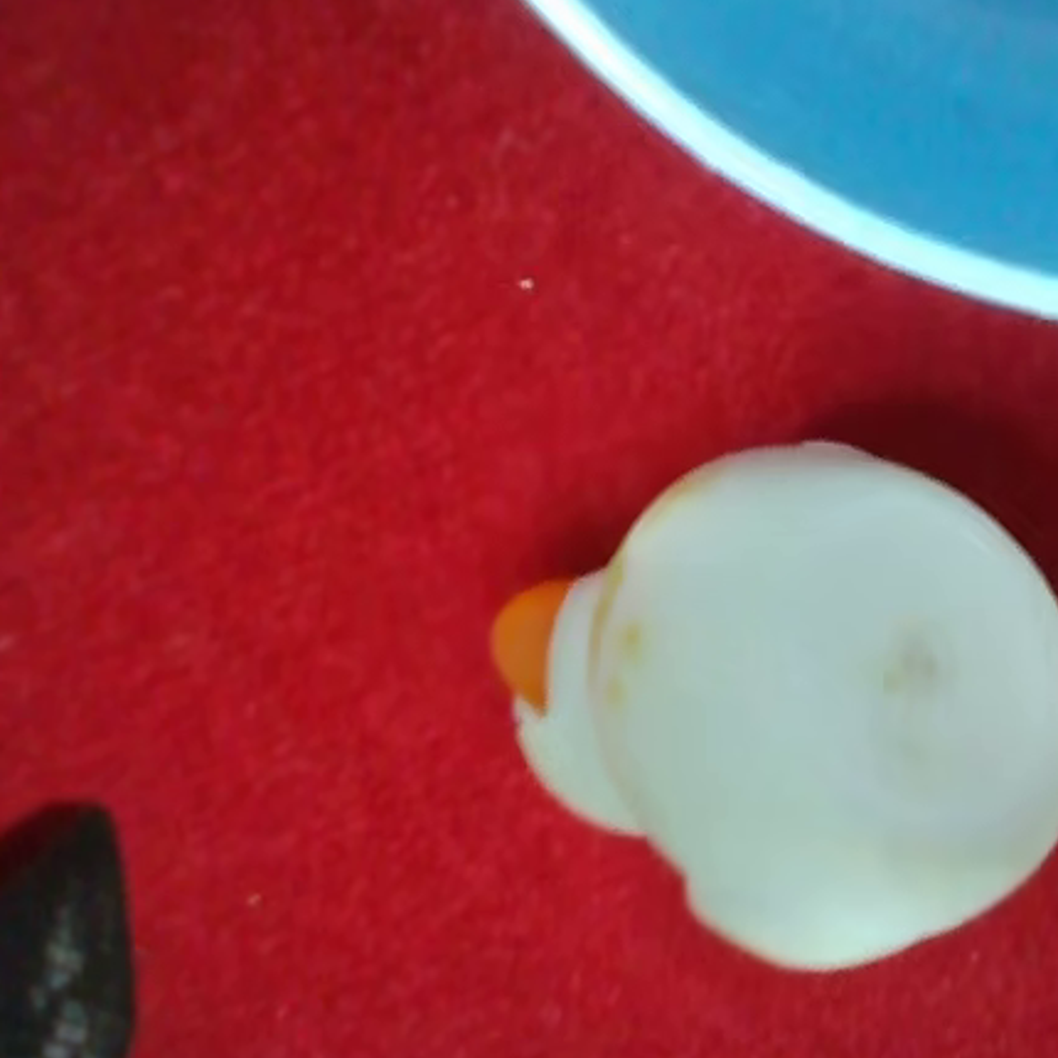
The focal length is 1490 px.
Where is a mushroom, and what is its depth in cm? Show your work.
Pixel: (832, 704)
Opposite edges: (679, 485), (987, 906)
Apparent size = sqrt((987 - 679)**2 + (906 - 485)**2) = 522 px
Actual size ~ 4.4 cm
Distance = focal length * actual size / apparent size = 1490 * 4.4 / 522 = 12.6 cm
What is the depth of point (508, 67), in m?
0.143
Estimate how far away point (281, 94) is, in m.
0.147
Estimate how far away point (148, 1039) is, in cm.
18.7
